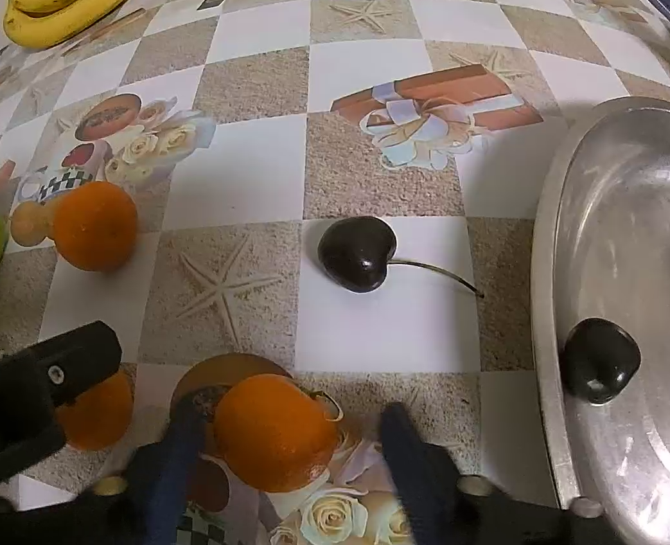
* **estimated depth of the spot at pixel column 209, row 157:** 180 mm.
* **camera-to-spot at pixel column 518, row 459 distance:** 115 mm.
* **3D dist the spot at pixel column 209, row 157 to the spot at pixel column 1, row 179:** 185 mm.
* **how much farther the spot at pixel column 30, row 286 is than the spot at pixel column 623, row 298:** 36 mm.
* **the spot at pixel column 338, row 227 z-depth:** 138 mm.
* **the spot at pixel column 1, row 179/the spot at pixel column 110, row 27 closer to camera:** The spot at pixel column 1, row 179.
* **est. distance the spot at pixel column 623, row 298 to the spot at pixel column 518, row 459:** 79 mm.
